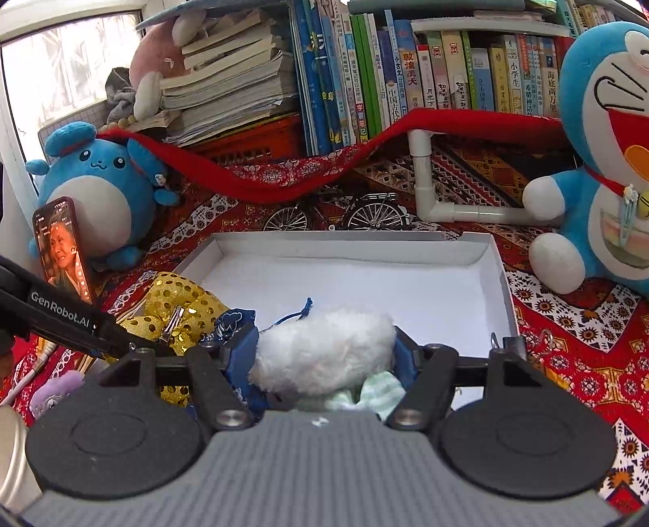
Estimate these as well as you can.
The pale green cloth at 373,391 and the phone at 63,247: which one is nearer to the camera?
The pale green cloth is in front.
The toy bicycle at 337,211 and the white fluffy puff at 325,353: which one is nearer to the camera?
The white fluffy puff is in front.
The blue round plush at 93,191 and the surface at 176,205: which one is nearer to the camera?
The blue round plush at 93,191 is in front.
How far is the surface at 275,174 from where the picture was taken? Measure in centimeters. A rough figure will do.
It's about 36 centimeters away.
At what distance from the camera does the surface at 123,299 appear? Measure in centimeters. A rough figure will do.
About 33 centimeters from the camera.
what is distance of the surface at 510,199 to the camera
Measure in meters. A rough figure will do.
It's roughly 0.31 meters from the lens.
